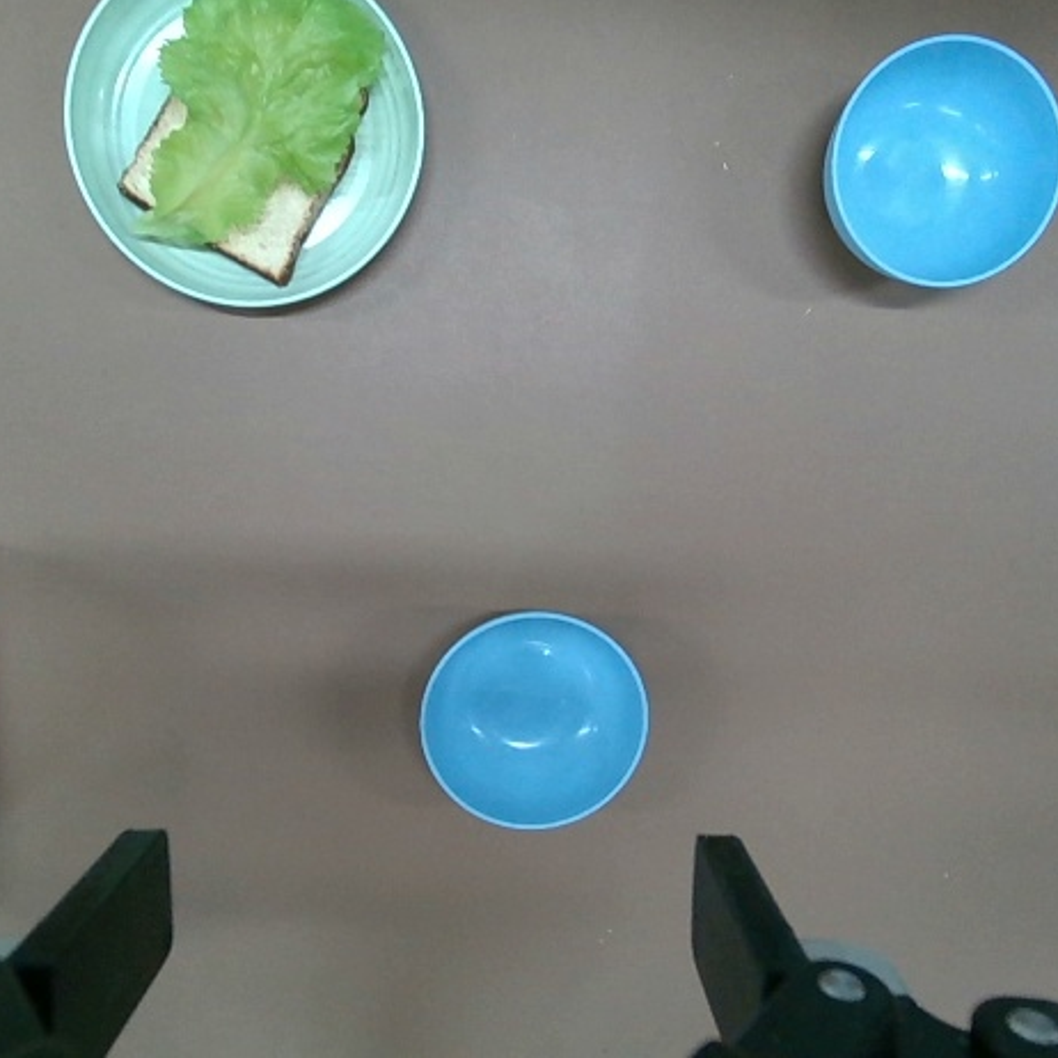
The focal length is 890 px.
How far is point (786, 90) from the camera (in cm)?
52.4
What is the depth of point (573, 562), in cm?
56.1
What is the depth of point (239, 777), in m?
0.572
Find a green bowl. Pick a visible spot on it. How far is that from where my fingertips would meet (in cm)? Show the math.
Where the fingertips would meet: at (437, 853), depth ~ 16.4 cm
Green bowl: at (115, 90), depth ~ 49.9 cm
Ahead = object depth - fingertip depth = 49.9 - 16.4 = 33.5 cm
Right of the fingertips ~ -20.3 cm
Down from the fingertips ~ -30.5 cm
Straight-line distance = sqrt(ahead**2 + right**2 + down**2) = sqrt(33.5**2 + (-20.3)**2 + (-30.5)**2) = 49.6 cm
